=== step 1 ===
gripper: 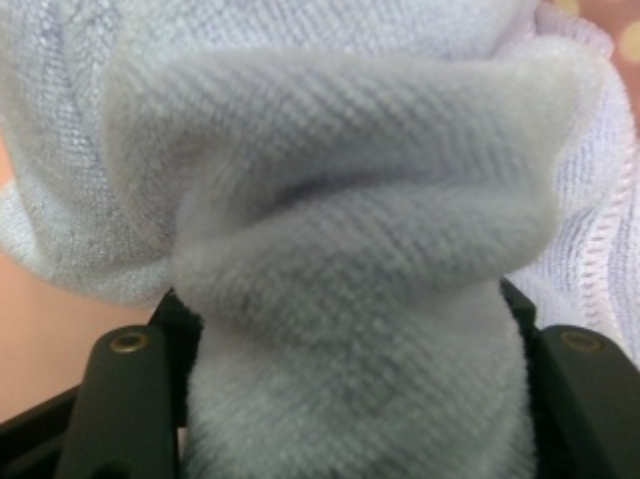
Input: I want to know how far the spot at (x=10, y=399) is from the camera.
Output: 0.126 m
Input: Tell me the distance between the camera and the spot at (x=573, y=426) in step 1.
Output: 0.062 m
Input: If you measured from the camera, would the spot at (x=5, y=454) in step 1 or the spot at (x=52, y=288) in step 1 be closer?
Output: The spot at (x=5, y=454) in step 1
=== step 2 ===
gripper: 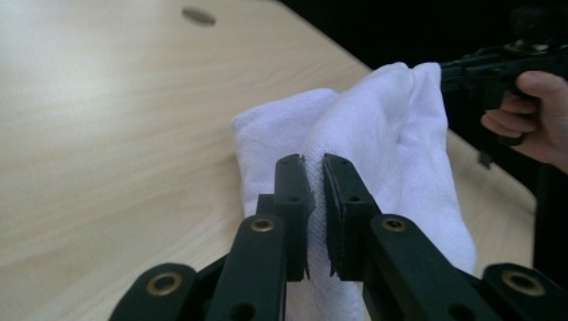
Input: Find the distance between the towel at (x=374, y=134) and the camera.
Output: 0.153 m
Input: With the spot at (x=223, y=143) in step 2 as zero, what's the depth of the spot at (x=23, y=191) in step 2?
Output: -0.091 m
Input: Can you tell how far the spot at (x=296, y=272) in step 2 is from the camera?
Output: 0.080 m
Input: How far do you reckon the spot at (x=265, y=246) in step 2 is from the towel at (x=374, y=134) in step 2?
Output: 0.108 m
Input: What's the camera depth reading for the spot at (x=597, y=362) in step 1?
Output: 0.072 m
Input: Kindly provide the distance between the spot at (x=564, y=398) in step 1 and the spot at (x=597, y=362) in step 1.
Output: 0.011 m
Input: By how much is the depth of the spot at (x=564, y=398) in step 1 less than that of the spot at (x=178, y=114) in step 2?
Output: 0.202 m
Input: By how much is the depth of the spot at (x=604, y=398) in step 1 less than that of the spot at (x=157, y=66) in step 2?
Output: 0.241 m
